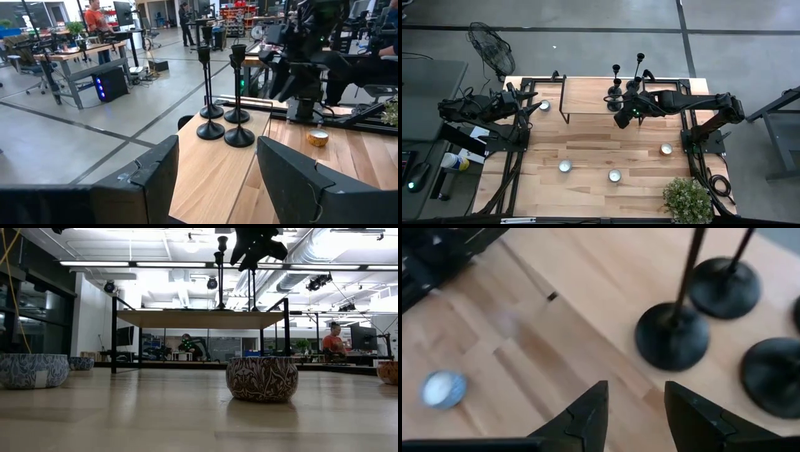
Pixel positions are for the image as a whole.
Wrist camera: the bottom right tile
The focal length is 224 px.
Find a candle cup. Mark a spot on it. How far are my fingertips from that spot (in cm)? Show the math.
Where the fingertips would meet: at (641, 388), depth ≈ 10.9 cm
Candle cup: at (441, 388), depth ≈ 35.7 cm
Ahead = object depth − fingertip depth = 35.7 − 10.9 = 24.8 cm
Right of the fingertips ≈ -29.7 cm
Down from the fingertips ≈ 4.3 cm
Distance = √(ahead² + right² + down²) = √(24.8² + (-29.7)² + 4.3²) = 38.9 cm
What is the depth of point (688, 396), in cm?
8.6
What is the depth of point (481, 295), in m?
0.449
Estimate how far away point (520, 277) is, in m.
0.452
